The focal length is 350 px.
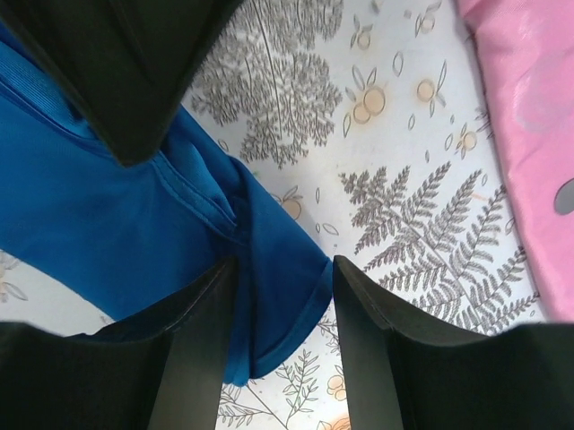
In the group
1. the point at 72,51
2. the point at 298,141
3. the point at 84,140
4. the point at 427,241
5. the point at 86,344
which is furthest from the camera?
the point at 427,241

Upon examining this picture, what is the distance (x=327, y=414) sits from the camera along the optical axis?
0.202 m

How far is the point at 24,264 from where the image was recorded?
0.484ft

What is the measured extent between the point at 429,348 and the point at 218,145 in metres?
0.119

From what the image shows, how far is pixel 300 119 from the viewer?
149mm

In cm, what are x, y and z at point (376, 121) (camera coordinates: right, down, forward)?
(3.9, -4.3, 15.4)

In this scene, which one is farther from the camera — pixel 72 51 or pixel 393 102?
pixel 393 102

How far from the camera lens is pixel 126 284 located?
0.147m

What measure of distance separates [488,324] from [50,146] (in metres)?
0.234

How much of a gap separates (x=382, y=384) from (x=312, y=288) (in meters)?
0.080

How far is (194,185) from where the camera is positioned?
138mm

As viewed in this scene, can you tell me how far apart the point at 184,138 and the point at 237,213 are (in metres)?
0.036

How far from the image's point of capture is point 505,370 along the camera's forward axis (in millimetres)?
37

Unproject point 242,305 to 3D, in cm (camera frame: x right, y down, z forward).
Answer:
(-1.9, 3.7, 15.1)

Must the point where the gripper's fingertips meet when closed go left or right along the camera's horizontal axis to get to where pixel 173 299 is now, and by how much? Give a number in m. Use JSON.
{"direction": "left", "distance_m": 0.029}

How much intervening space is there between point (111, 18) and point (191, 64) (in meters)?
0.023

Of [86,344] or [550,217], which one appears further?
[550,217]

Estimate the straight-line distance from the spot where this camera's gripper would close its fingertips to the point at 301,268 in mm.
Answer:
8

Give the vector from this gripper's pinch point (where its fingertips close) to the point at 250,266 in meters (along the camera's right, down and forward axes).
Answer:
(-0.014, 0.001, 0.000)

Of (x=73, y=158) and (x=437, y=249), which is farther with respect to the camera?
(x=437, y=249)

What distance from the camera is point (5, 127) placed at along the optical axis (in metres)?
0.124

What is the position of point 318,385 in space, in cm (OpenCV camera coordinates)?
(1.7, 9.3, 19.5)

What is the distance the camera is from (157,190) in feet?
0.459

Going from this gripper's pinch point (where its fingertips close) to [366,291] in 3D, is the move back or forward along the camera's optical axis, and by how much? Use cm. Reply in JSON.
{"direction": "back", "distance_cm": 4.8}

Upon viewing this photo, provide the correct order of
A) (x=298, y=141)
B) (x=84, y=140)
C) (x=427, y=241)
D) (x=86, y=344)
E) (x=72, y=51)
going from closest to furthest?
1. (x=86, y=344)
2. (x=72, y=51)
3. (x=84, y=140)
4. (x=298, y=141)
5. (x=427, y=241)

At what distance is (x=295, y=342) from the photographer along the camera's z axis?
0.488 ft

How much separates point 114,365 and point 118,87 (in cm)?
8.3
